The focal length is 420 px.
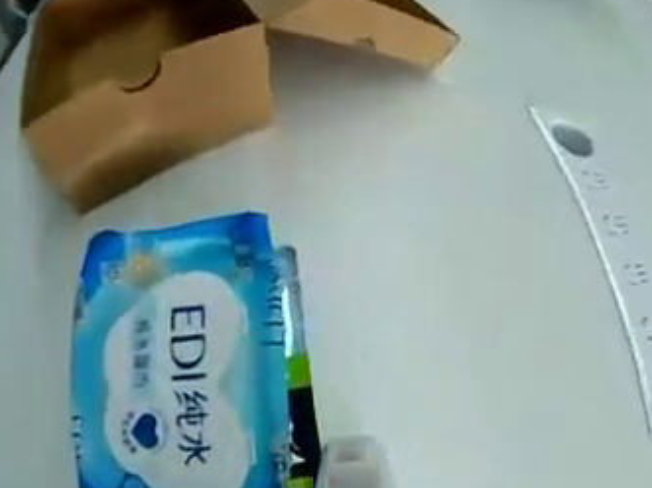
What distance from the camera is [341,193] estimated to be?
0.266m

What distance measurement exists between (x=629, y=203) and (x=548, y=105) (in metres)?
0.114

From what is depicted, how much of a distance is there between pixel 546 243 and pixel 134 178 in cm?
28.2

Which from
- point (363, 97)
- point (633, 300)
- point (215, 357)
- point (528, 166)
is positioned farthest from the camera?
point (363, 97)

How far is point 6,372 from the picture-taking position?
0.206m

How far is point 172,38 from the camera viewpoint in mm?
359

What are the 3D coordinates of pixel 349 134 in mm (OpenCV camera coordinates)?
(16, -80, 292)

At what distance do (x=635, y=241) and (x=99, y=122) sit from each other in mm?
376

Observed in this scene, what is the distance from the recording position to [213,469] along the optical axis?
156mm

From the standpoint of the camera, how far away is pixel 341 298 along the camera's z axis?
0.230 meters

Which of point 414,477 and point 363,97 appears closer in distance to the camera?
point 414,477

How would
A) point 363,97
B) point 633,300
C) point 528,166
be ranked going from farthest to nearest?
point 363,97 → point 528,166 → point 633,300

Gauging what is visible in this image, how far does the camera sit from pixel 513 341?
0.218 m

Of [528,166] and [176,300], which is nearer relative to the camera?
[176,300]

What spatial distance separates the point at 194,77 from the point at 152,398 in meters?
0.179

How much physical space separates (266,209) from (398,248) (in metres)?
0.085

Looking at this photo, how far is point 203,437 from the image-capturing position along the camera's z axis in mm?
161

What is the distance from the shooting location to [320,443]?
0.190 metres

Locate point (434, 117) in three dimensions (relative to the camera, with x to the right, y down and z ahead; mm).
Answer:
(80, -102, 306)

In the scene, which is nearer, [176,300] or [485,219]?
[176,300]

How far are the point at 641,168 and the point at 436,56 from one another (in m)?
0.211

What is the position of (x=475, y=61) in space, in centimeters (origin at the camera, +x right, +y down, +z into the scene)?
(13.3, -18.1, 35.1)

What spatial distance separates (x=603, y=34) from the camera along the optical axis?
0.435m
